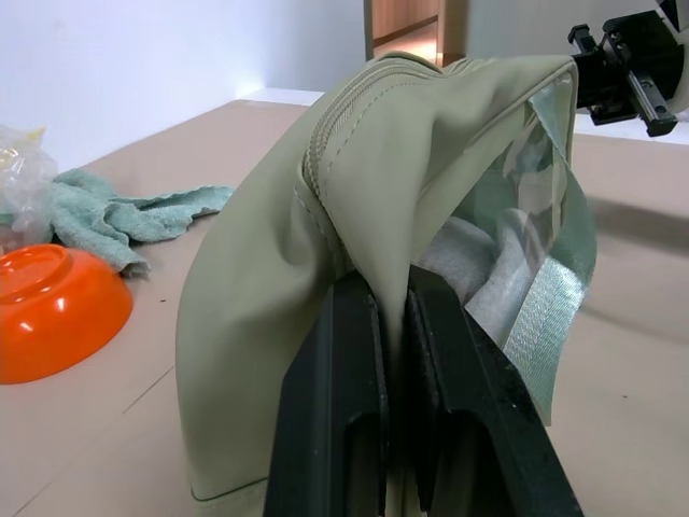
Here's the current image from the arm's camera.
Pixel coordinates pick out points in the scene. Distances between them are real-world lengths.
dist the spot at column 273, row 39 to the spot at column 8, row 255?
712 millimetres
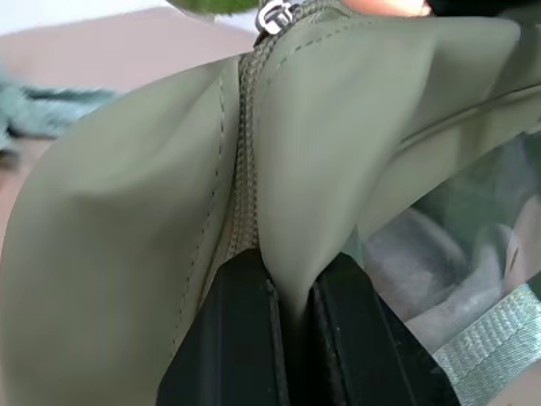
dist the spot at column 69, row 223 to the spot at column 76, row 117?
358 millimetres
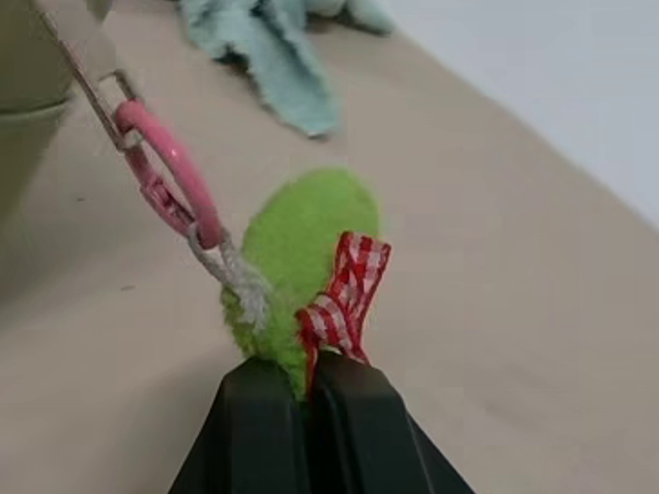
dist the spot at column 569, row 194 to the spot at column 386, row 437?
513 millimetres
